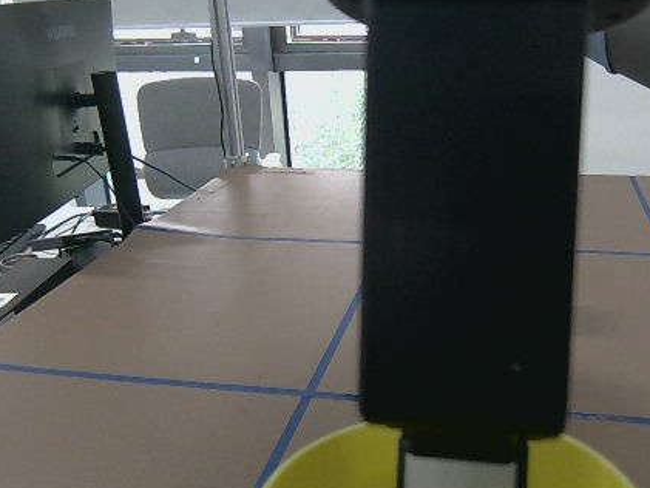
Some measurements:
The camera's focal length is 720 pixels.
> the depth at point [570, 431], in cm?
I'd say 61.1 centimeters.
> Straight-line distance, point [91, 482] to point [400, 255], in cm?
About 53.9 centimeters, straight-line.
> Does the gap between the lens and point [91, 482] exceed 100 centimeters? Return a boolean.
false
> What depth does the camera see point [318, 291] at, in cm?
Point [318, 291] sits about 90.9 centimeters away.
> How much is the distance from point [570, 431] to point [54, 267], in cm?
82.7 centimeters or so.
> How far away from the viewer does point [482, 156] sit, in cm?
It's 12.6 centimeters away.
